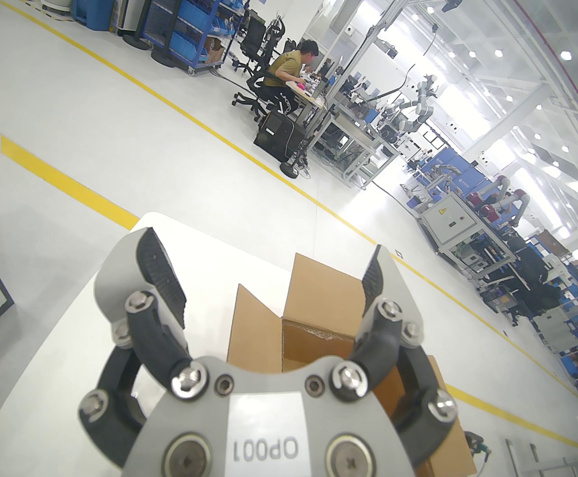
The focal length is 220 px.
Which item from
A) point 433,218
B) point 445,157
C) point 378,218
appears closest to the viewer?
point 378,218

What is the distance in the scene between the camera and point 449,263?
163.97 inches

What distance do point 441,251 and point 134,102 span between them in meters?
5.005

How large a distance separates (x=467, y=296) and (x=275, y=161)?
3.939 metres

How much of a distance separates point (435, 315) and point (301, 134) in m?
2.649

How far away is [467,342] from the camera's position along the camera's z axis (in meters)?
2.478

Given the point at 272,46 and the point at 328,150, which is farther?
the point at 328,150

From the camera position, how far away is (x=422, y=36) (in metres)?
5.001

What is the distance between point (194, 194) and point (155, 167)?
1.098 feet

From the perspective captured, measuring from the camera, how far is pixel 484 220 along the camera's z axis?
365.7 centimetres

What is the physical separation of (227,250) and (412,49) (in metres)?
7.641

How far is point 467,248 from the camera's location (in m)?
3.943

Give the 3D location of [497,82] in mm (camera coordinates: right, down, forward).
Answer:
(5868, -4008, 5028)

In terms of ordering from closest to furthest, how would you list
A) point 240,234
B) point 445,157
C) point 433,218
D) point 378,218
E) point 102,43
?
point 240,234 < point 102,43 < point 378,218 < point 433,218 < point 445,157

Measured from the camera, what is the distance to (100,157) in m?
1.326

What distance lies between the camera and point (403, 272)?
2727 millimetres

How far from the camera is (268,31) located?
9.007 ft

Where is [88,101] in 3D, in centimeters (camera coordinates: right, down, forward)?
(-144.8, -104.0, 156.5)

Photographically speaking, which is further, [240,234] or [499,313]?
[499,313]

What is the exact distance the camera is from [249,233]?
1.660m

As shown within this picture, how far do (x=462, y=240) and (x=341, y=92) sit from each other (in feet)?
10.852

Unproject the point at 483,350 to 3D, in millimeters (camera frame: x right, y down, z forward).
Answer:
(2705, 1488, 2584)

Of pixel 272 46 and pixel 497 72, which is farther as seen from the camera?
pixel 497 72
